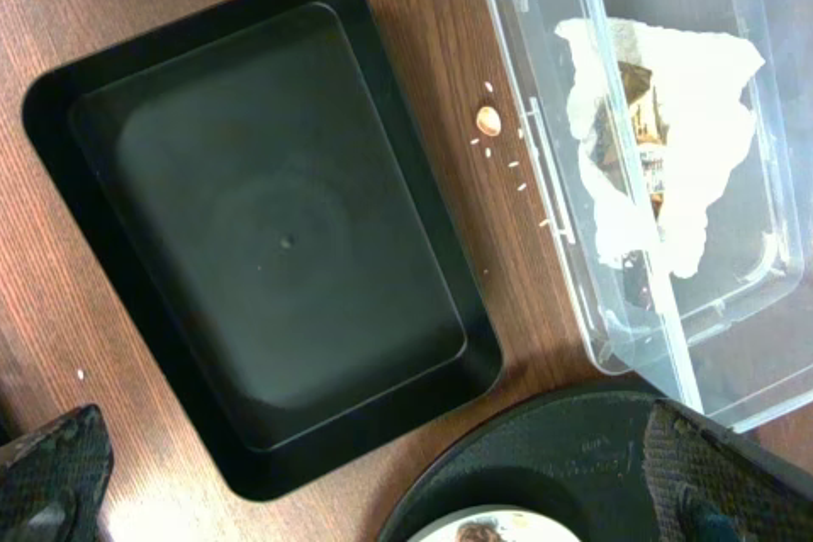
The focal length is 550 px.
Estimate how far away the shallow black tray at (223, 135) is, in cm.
32.8
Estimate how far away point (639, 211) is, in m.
0.281
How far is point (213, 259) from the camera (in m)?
0.339
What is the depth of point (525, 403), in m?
0.399
